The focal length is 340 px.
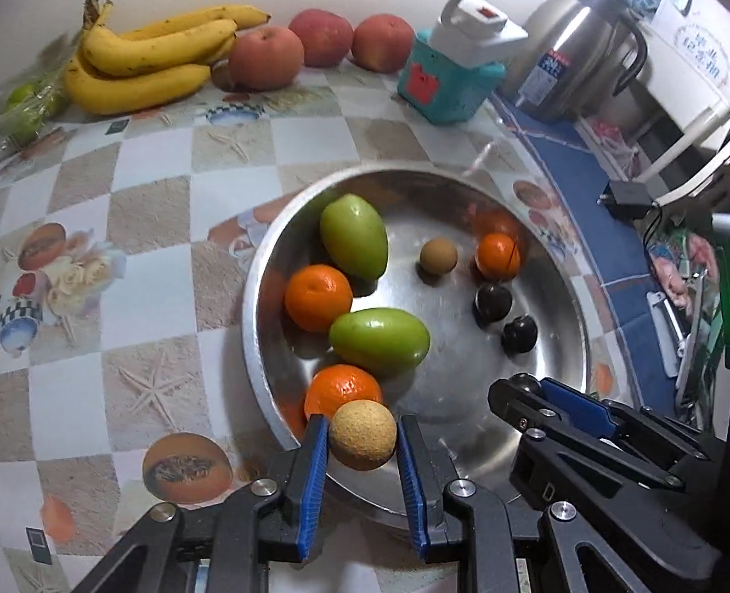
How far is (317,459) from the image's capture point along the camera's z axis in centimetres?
8.4

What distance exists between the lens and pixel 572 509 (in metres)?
0.059

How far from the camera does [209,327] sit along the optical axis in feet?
0.601

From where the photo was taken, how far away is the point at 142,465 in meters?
0.140

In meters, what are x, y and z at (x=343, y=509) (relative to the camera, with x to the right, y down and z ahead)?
(-0.012, 0.117, 0.160)

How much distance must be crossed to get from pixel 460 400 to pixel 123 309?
0.224m

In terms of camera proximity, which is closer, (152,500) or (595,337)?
(152,500)

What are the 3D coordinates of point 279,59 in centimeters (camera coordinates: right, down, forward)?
(-7.5, -22.1, 24.7)

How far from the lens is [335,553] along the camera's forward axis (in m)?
0.147

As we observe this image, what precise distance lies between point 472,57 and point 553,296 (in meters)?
0.213

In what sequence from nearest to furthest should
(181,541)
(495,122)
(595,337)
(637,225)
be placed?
1. (181,541)
2. (595,337)
3. (495,122)
4. (637,225)

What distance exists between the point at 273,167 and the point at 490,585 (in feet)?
0.872

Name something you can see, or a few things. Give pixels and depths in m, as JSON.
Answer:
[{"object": "tan fruit", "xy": [362, 435], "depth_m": 0.101}]

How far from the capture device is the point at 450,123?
0.328 m

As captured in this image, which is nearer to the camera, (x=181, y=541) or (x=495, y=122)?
(x=181, y=541)

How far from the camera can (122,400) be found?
151mm

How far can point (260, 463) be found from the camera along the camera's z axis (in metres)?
0.160

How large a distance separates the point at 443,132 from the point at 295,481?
342mm
